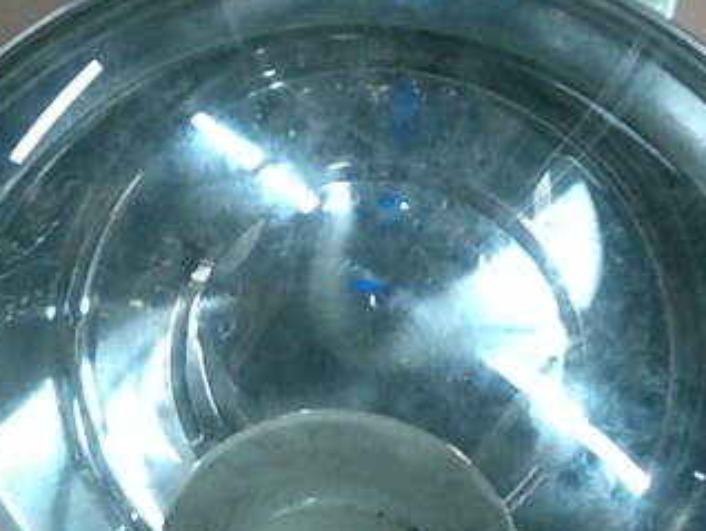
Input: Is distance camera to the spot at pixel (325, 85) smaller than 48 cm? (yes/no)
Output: Yes.
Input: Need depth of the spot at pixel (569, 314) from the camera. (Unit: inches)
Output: 9.0 in.
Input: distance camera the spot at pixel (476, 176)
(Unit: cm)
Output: 22.1 cm.
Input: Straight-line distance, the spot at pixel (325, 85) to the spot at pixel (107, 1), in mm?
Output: 54 mm.
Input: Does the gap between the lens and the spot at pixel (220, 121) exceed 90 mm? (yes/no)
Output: Yes.
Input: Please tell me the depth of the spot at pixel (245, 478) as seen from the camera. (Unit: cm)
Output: 16.1 cm.
